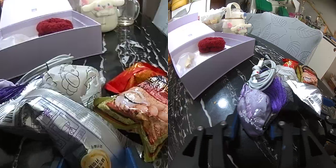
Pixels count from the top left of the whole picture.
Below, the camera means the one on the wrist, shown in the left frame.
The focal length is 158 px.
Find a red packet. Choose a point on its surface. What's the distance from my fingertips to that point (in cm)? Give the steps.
Where the fingertips would meet: pixel (99, 150), depth ≈ 12.9 cm
Red packet: pixel (134, 76), depth ≈ 17.5 cm
Forward = object depth − fingertip depth = 17.5 − 12.9 = 4.6 cm
Right of the fingertips ≈ 4.1 cm
Down from the fingertips ≈ -7.2 cm
Distance = √(forward² + right² + down²) = √(4.6² + 4.1² + (-7.2)²) = 9.5 cm
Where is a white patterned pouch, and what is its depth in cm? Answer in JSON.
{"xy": [73, 81], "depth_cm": 14.3}
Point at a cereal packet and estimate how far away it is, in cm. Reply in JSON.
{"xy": [155, 117], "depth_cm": 12.0}
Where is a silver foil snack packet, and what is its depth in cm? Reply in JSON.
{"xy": [76, 129], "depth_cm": 9.9}
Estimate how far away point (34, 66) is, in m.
0.253
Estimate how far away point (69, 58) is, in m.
0.179
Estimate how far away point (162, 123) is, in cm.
11.9
